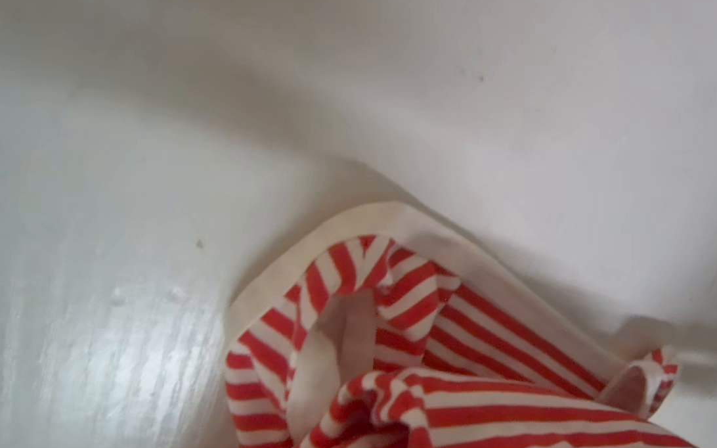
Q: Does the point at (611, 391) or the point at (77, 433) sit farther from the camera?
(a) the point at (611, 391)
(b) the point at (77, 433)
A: (a)
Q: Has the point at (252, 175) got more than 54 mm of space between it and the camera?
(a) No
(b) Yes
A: (b)
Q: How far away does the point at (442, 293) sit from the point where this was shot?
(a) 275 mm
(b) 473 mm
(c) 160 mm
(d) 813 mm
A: (c)
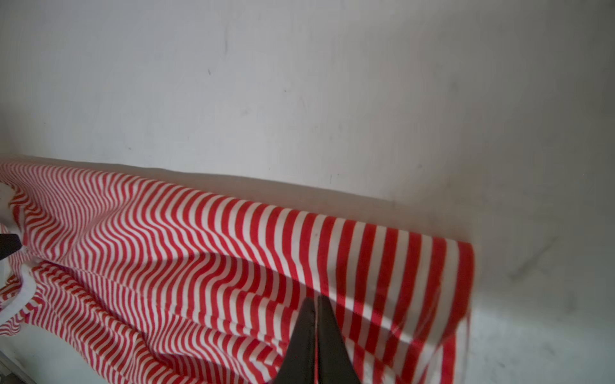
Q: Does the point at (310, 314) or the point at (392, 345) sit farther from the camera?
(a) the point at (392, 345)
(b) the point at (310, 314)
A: (a)
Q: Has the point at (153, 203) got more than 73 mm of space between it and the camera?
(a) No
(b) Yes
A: (b)
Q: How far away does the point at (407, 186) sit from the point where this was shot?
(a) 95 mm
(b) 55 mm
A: (a)
